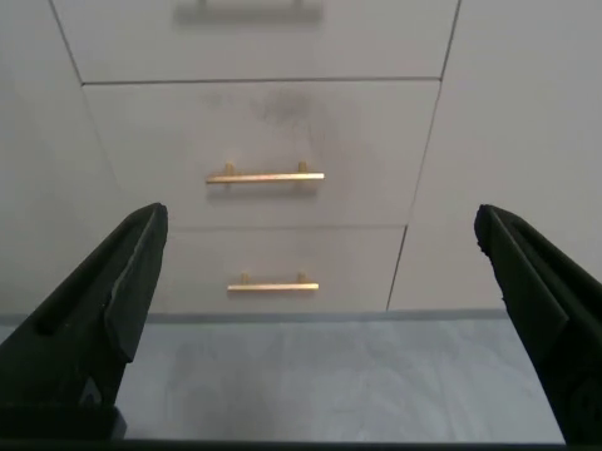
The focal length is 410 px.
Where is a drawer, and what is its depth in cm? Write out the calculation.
Pixel: (138, 39)
Opposite edges: (68, 41), (448, 41)
Span in the image = 448 - 68 = 380 px
Physical span ≈ 39.6 cm
Distance = focal length × physical span / span in the image = 410 × 39.6 / 380 = 42.7 cm
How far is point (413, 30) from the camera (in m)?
0.425
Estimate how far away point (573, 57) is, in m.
0.452
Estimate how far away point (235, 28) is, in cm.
42.1
